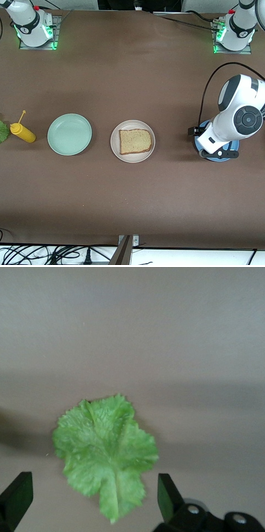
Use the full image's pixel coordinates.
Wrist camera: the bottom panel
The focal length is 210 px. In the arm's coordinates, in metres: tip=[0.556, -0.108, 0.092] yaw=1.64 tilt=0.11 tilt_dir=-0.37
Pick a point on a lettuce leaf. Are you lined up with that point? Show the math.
Lettuce leaf: at (105, 455)
Spot straight below the gripper: (104, 436)
Gap right in the image ≈ 0.000 m
Gap up in the image ≈ -0.025 m
Image right, in the arm's axes = (cos(yaw), sin(yaw)) = (cos(1.64), sin(1.64)) = (-0.069, 0.998)
Image up, in the arm's axes = (-sin(yaw), cos(yaw)) = (-0.998, -0.069)
Move = gap right * image right + gap up * image up = 0.000 * (-0.069, 0.998) + (-0.025) * (-0.998, -0.069) = (0.025, 0.002) m
Goal = tip + move = (0.556, -0.108) + (0.025, 0.002) = (0.581, -0.106) m
Length of the move = sqrt(0.025^2 + 0.002^2) = 0.025 m
Lined up (within 0.02 m)? 0.025 >= 0.02, so no
